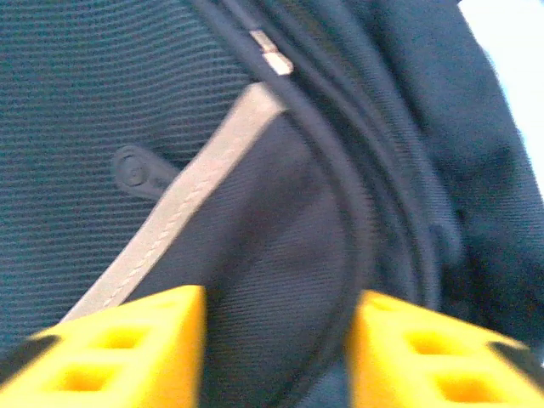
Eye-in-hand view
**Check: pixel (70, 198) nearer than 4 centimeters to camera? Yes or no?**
no

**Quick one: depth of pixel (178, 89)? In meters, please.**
Estimated at 0.083 meters.

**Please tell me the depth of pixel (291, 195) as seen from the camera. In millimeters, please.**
Around 79 millimeters.

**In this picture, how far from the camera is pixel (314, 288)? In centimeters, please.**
Around 8.1 centimeters.

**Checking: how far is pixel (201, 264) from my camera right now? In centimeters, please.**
Close to 8.3 centimeters.

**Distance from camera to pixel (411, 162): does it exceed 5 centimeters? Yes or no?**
yes

